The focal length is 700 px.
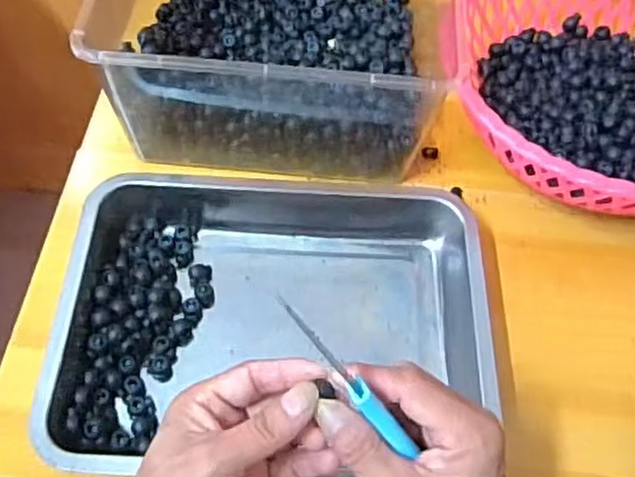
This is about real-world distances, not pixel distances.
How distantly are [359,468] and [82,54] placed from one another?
0.361m

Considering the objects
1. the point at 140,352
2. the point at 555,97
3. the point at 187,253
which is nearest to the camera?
the point at 140,352

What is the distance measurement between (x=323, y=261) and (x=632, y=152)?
0.893ft

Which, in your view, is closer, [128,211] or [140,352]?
[140,352]

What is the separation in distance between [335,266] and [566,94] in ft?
0.872

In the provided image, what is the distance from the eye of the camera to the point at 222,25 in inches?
28.30

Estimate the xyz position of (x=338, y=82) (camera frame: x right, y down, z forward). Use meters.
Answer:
(0.019, -0.140, 0.631)

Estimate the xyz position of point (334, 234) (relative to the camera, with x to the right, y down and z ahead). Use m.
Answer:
(0.014, -0.004, 0.612)

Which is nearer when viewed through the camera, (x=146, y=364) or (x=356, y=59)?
(x=146, y=364)

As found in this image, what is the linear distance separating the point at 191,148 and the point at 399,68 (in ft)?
0.687

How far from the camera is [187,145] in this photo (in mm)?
607

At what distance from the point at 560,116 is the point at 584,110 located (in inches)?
0.83

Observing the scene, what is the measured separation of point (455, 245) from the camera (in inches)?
22.73

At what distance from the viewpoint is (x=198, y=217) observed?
605 millimetres

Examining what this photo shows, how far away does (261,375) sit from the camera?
1.256 feet

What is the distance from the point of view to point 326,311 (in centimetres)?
56.5

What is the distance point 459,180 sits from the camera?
2.113 feet

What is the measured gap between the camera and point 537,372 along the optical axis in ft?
1.791

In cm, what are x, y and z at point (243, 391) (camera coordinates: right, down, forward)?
(-4.0, 8.3, 37.9)

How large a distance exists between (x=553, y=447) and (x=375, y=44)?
39.4 cm

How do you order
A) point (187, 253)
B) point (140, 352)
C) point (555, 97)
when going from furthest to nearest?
point (555, 97)
point (187, 253)
point (140, 352)

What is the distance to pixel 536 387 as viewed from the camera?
538 millimetres

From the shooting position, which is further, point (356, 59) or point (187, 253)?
point (356, 59)
